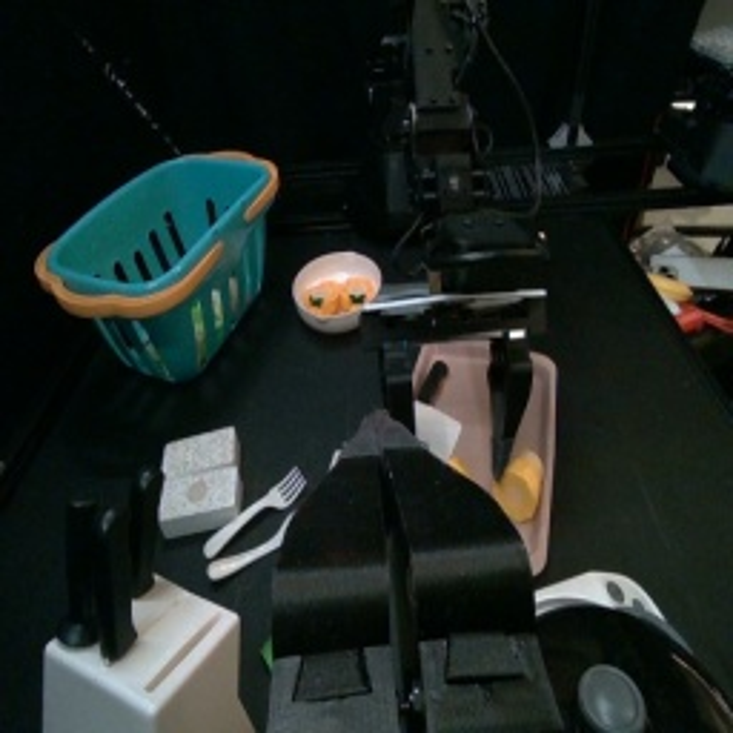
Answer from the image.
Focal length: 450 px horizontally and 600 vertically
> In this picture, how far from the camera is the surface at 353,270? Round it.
0.57 metres
